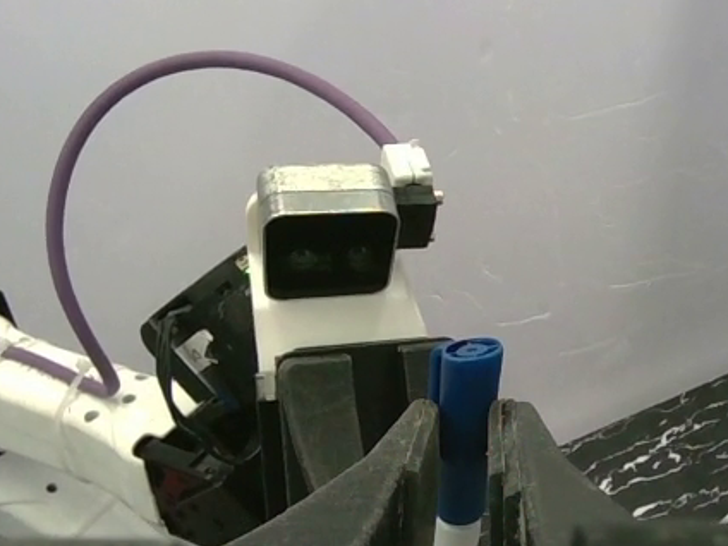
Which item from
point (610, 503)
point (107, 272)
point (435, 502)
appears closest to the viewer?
point (610, 503)

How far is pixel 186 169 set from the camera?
728mm

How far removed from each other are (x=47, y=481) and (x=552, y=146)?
51.4 cm

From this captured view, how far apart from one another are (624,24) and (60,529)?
62.3 cm

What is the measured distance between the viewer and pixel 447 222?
0.750 metres

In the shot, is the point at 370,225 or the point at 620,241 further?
the point at 620,241

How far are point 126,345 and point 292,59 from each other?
0.320 metres

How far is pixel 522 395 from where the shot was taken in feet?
2.666

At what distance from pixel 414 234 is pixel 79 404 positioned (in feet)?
0.780

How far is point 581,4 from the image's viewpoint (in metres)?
0.689

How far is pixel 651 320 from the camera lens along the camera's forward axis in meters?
0.791

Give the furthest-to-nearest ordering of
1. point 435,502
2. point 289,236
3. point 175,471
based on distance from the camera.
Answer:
1. point 175,471
2. point 289,236
3. point 435,502

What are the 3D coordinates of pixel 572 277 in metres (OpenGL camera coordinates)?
(0.222, -0.004, -0.772)

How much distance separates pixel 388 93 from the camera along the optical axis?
2.331 ft

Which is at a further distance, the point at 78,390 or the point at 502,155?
the point at 502,155

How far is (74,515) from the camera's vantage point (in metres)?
0.494

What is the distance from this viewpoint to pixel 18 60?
0.697 metres

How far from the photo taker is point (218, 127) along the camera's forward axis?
2.352 feet

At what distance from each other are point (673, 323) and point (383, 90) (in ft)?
1.328

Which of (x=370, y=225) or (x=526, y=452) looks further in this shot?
(x=370, y=225)

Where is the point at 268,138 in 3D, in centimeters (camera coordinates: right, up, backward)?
(-8.2, 12.2, -72.0)

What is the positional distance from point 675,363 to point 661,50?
34.2 centimetres

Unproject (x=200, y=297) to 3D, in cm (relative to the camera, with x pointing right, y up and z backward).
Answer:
(-6.2, -1.0, -31.0)
